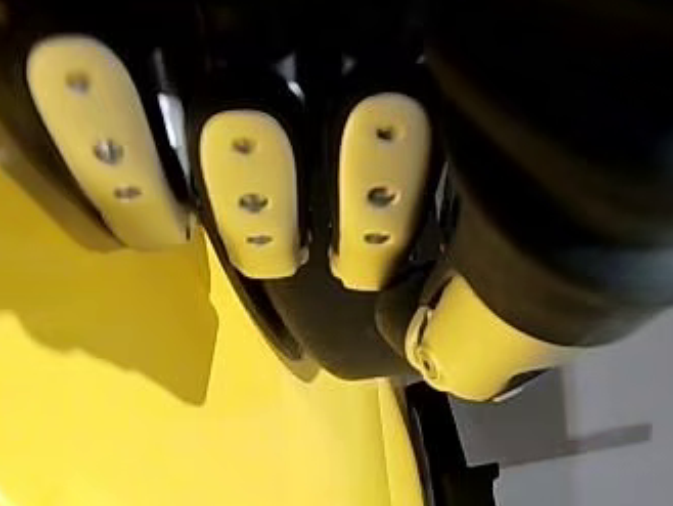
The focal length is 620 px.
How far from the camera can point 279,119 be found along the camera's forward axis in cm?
9.1

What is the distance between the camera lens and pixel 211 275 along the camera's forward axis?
5.13 inches

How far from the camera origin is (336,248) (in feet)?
0.33

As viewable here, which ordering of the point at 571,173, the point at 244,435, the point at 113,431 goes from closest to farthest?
the point at 571,173, the point at 113,431, the point at 244,435

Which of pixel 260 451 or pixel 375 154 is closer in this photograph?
pixel 375 154

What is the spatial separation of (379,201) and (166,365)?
1.74 inches

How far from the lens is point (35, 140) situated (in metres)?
0.09

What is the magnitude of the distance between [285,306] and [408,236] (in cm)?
4.6

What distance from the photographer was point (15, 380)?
7.0cm

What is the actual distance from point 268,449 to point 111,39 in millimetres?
84

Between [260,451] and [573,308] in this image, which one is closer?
[573,308]

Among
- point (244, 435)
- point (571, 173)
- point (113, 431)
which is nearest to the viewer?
point (571, 173)

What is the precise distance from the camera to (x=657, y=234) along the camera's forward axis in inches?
2.44

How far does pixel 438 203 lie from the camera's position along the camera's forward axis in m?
0.10

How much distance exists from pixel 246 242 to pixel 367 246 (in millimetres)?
20

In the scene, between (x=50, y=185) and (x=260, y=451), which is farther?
(x=260, y=451)

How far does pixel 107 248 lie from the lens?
98 millimetres

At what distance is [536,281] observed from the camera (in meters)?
0.07

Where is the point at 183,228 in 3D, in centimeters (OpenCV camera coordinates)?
(-2.6, -0.4, 10.6)

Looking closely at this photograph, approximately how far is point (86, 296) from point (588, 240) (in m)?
0.07

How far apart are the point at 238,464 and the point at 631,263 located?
3.15 inches

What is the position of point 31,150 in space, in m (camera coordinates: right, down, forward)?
(-0.043, -0.014, 0.092)

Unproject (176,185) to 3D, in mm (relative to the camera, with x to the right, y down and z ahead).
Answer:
(-25, -10, 103)
